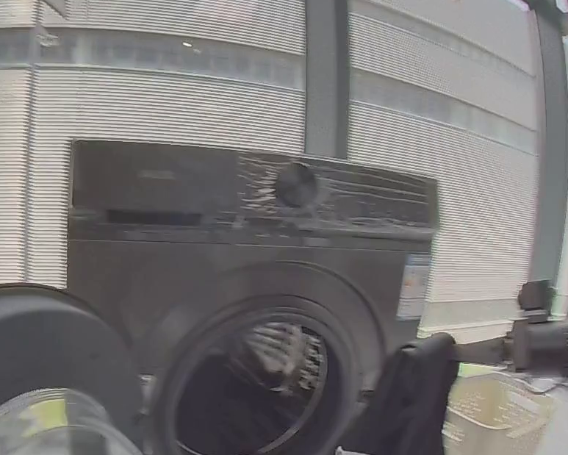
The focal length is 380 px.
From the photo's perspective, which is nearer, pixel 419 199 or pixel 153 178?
pixel 153 178

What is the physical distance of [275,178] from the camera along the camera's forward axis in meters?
0.515

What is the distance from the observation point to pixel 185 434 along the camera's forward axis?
62.4cm

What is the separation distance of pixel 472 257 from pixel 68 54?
1.744m

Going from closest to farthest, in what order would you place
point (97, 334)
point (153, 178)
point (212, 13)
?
point (97, 334) → point (153, 178) → point (212, 13)

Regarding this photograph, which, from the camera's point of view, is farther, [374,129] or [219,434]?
[374,129]

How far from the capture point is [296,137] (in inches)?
50.13

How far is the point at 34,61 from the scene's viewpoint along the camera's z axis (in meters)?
0.884

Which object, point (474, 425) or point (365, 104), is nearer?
point (474, 425)

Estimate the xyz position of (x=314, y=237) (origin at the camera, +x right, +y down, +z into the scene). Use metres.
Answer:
(0.043, 0.014, 0.550)

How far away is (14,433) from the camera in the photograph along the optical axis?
7.81 inches

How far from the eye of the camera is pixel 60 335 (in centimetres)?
25.9

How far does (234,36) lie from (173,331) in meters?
1.027

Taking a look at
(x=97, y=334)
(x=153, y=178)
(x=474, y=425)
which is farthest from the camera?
(x=474, y=425)

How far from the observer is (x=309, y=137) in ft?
4.193

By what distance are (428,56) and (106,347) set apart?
5.378 feet

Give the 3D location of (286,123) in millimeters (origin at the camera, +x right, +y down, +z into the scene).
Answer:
(18, -336, 1258)

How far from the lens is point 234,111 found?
1.172 meters

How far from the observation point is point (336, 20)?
1181 mm

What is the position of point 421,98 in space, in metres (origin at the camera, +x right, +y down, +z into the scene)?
(0.548, -0.491, 1.506)

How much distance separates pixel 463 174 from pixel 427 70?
0.442 meters

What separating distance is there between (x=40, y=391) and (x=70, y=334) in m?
0.055

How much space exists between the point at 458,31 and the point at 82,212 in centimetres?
181.3
